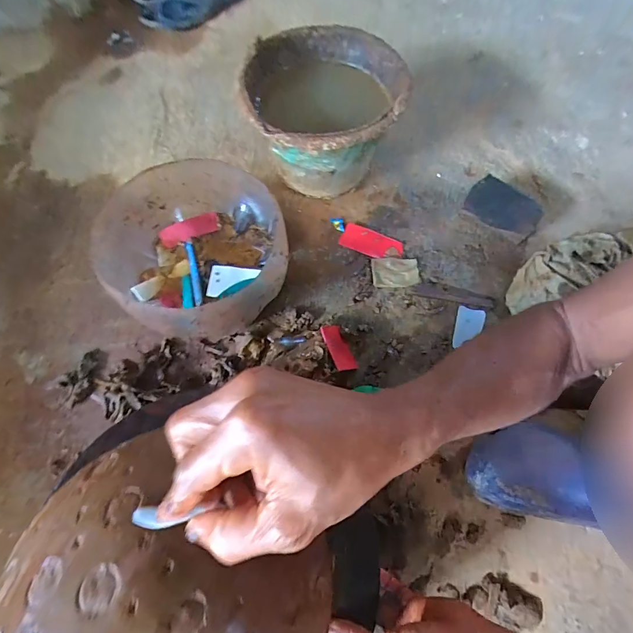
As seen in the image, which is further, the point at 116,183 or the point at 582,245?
the point at 116,183

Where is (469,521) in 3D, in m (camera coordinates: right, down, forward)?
(0.192, 0.258, 0.446)

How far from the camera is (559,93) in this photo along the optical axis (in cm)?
74.0

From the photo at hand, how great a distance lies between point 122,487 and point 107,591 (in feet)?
0.184

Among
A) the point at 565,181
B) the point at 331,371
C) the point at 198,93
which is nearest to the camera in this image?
the point at 331,371

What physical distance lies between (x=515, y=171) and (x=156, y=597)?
0.785 m

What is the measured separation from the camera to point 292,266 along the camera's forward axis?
1.931ft

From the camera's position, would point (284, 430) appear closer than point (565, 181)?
Yes

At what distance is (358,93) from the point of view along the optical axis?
0.605 m

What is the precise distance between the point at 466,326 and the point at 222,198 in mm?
436

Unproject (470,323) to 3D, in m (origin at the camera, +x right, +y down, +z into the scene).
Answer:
(0.237, 0.011, 0.546)

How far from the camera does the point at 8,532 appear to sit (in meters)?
0.437

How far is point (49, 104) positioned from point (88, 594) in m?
0.843

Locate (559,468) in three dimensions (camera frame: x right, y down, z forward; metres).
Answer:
(0.290, 0.181, 0.420)

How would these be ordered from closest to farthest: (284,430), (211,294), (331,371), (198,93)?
(284,430) < (331,371) < (211,294) < (198,93)

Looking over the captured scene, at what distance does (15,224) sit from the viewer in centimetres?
62.7

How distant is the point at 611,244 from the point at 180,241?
64.4 centimetres

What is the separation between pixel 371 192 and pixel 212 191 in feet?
0.908

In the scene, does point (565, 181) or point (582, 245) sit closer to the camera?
point (582, 245)

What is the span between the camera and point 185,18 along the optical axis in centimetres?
89.4

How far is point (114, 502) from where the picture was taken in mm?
223

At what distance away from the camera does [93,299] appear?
0.554 m

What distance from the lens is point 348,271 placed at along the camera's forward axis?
58.8 cm
